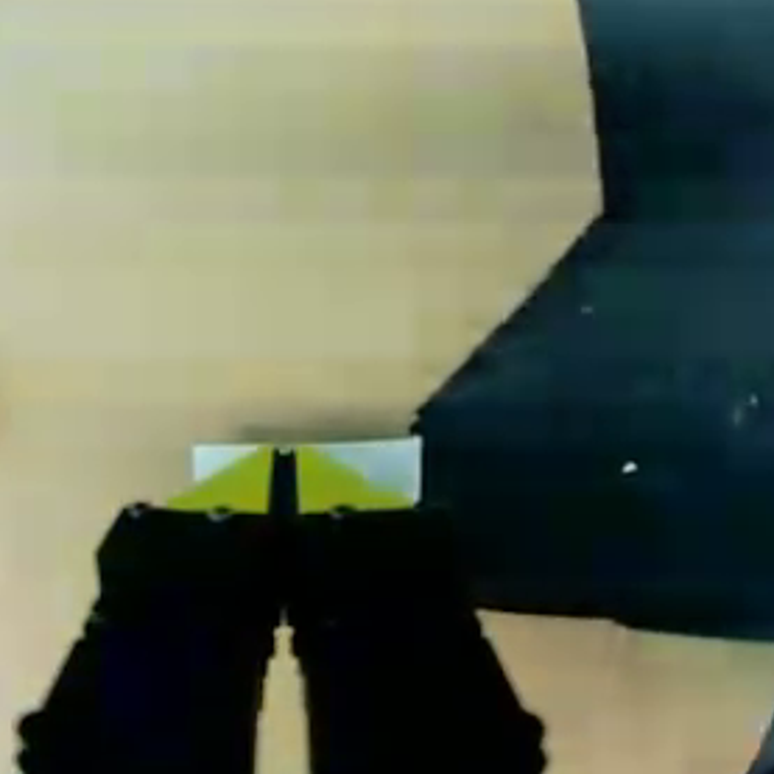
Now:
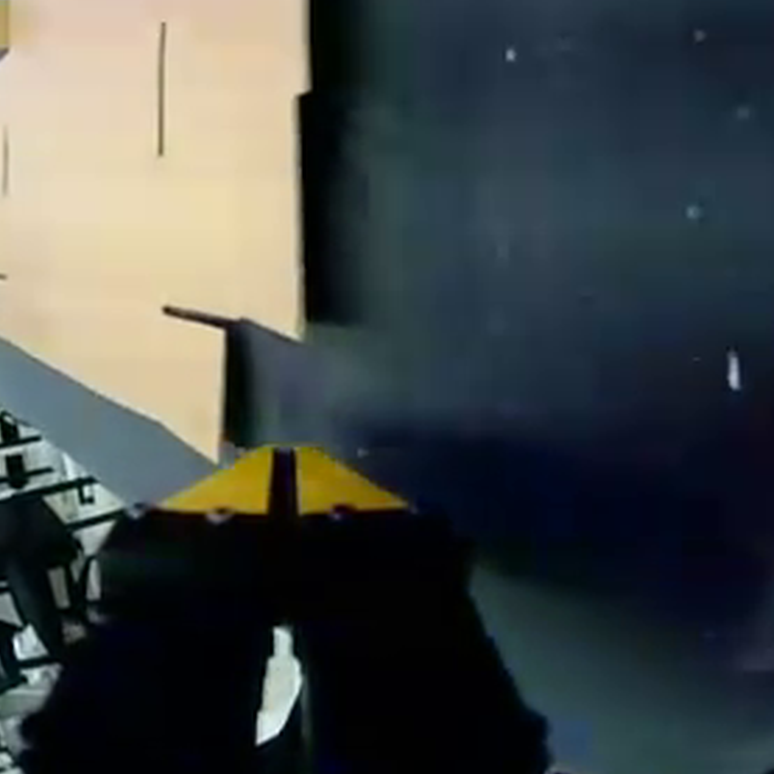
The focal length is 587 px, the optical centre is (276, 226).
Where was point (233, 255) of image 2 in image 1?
out of view
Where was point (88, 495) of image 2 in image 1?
out of view
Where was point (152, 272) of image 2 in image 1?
out of view
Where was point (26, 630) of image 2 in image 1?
out of view
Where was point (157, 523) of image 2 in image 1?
on the gripper
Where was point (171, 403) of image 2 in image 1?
out of view
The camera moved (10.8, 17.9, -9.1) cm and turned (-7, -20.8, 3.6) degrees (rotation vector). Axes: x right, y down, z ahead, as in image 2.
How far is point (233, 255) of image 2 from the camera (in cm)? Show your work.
In image 1: out of view, so can't triangulate
Depth by eye ≈ 15.2 cm
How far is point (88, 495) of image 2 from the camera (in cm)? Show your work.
In image 1: out of view, so can't triangulate
Depth by eye ≈ 230.5 cm
